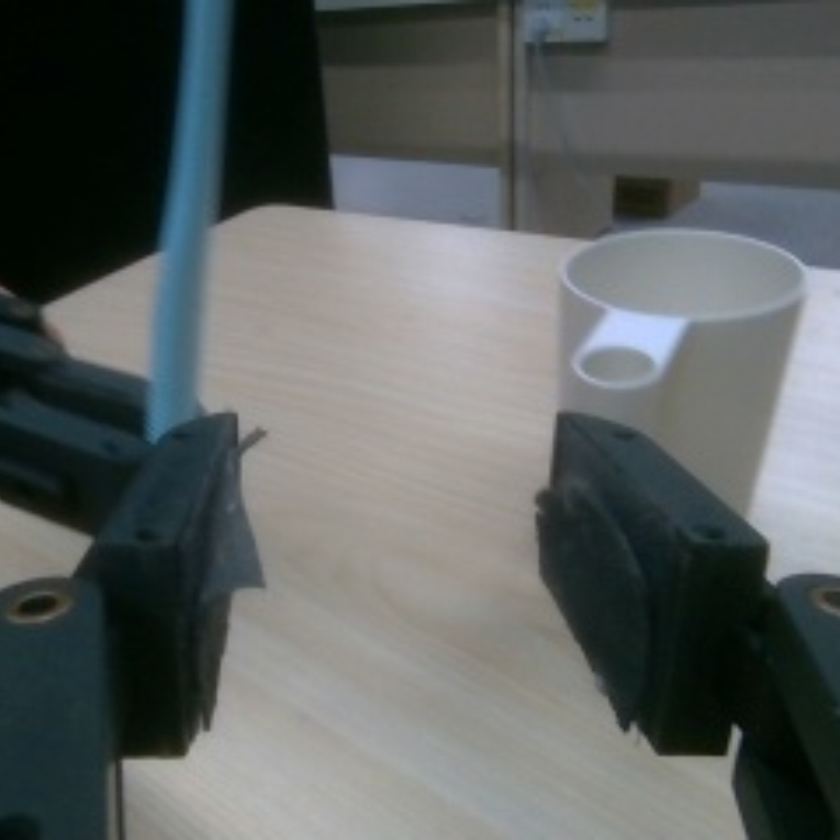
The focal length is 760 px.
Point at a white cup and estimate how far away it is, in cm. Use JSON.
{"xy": [680, 299], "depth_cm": 28.4}
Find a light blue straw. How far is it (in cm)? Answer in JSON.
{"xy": [190, 201], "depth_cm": 12.8}
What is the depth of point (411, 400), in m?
0.385
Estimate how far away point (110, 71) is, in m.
1.160
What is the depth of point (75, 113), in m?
1.147
